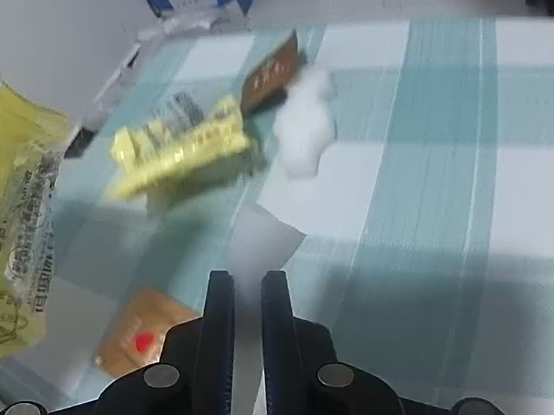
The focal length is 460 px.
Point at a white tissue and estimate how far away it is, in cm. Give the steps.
Pixel: (303, 127)
Edge pixels: (274, 124), (333, 121)
Apparent span = sqrt((333 - 274)^2 + (124 - 121)^2) = 59 px
True span ≈ 3.9 cm
Distance = focal length * true span / apparent span = 460 * 3.9 / 59 = 30.4 cm
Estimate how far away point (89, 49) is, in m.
1.211
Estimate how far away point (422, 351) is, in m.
0.190
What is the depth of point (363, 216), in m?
0.253
